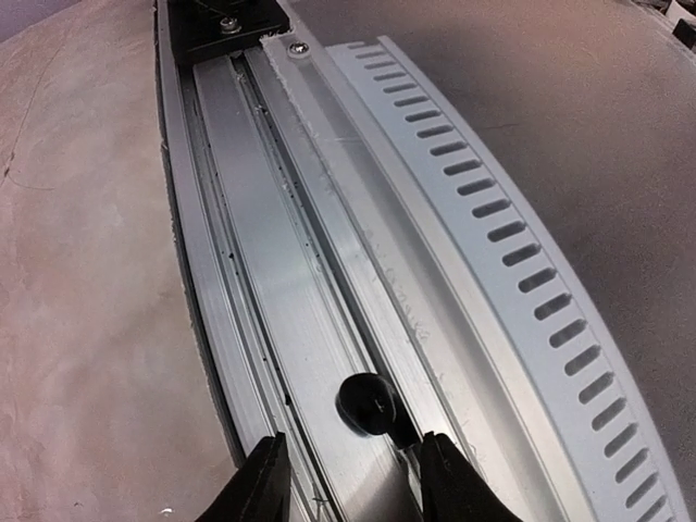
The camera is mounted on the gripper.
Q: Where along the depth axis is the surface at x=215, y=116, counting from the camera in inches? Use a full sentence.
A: The camera sees the surface at x=215, y=116 at a depth of 6.3 inches.
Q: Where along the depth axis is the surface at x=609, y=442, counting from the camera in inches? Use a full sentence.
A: The camera sees the surface at x=609, y=442 at a depth of 3.9 inches.
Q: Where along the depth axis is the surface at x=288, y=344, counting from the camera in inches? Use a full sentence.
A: The camera sees the surface at x=288, y=344 at a depth of 4.5 inches.
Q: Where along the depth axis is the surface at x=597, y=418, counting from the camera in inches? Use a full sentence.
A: The camera sees the surface at x=597, y=418 at a depth of 4.0 inches.
